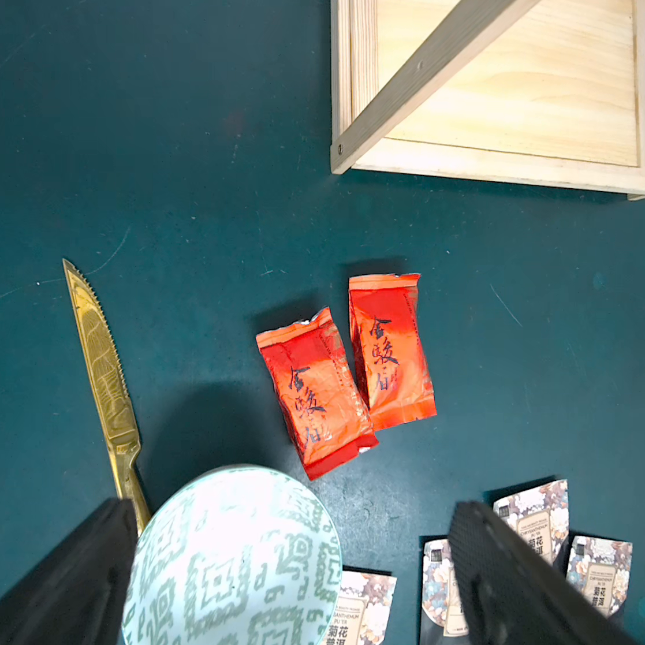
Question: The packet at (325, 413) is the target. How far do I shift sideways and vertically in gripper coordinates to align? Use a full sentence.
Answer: To center the packet at (325, 413) on the tool axis, the gripper moves 20 mm right and 86 mm down.

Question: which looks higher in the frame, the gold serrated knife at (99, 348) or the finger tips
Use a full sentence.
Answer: The gold serrated knife at (99, 348) is higher in the frame.

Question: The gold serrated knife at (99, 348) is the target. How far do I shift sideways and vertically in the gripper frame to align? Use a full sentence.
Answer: Aligning the claw with the gold serrated knife at (99, 348) in the tool frame takes 122 mm left and 44 mm down.

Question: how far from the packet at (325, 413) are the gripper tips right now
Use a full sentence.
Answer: Right now, the packet at (325, 413) is 160 mm from the gripper tips.

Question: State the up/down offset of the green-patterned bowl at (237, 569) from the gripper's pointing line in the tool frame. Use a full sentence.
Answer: In the tool frame, the up-or-down offset from the tool line to the green-patterned bowl at (237, 569) is 169 mm down.

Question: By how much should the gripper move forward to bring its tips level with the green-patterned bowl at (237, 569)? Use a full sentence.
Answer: Along the gripper's pointing direction, the green-patterned bowl at (237, 569) lies ahead of the fingertips by 89 mm.

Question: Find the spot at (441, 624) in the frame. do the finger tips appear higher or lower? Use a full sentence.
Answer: In the frame, the finger tips appear higher than the spot at (441, 624).

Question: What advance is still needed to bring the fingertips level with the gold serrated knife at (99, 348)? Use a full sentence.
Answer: Only counting the approach direction, the gold serrated knife at (99, 348) is forward of the fingertip plane by 142 mm.

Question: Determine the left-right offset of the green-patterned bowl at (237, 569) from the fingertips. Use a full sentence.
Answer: The sideways correction needed to align the end effector with the green-patterned bowl at (237, 569) is 37 mm left.

